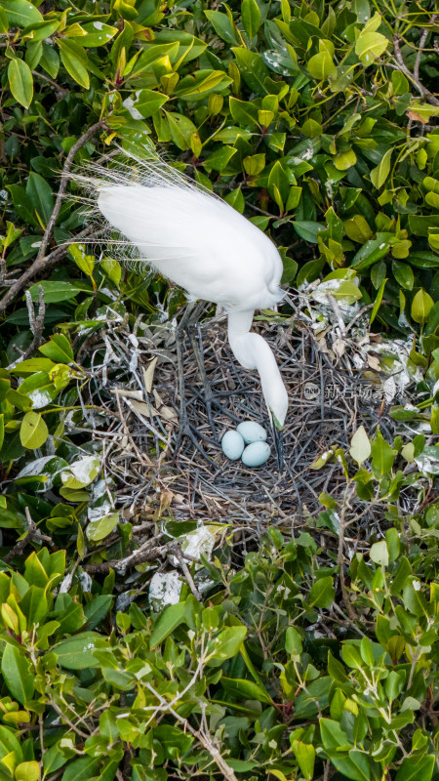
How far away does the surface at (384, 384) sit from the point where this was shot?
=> ~2.22 m
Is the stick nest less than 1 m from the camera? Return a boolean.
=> False
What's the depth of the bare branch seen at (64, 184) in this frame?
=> ~2.06 m
